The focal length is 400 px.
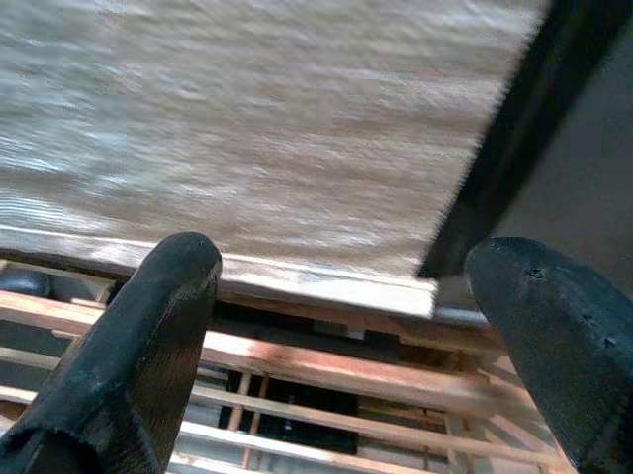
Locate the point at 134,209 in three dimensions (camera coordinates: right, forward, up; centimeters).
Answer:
(-6.1, 13.3, 0.7)

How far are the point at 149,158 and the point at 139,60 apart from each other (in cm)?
3.0

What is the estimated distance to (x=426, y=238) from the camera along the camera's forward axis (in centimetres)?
12.0

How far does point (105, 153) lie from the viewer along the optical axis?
0.115m

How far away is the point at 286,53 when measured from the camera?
8.4 cm

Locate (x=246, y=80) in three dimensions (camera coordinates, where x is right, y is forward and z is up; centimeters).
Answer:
(-1.6, 9.0, 3.4)

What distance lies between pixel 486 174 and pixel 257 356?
0.374 feet

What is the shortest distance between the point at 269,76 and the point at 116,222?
0.085 meters

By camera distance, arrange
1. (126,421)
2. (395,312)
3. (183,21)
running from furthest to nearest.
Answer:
(395,312), (183,21), (126,421)

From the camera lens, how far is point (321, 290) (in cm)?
14.7

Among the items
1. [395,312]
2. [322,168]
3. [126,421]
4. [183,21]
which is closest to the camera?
[126,421]

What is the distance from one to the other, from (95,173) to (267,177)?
55mm

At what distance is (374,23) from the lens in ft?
0.251

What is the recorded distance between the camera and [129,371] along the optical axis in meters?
0.057

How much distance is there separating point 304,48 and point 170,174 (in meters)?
0.057

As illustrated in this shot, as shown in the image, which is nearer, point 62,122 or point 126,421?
point 126,421

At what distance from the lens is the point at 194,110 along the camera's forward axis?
0.099 m

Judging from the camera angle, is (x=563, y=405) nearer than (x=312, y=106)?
Yes

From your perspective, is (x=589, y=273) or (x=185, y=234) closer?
(x=589, y=273)

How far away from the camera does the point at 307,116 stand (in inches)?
3.72

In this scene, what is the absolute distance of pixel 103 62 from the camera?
0.304 ft

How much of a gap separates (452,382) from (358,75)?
0.423 feet

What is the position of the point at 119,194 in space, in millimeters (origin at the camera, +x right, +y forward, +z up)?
(-63, 128, 12)
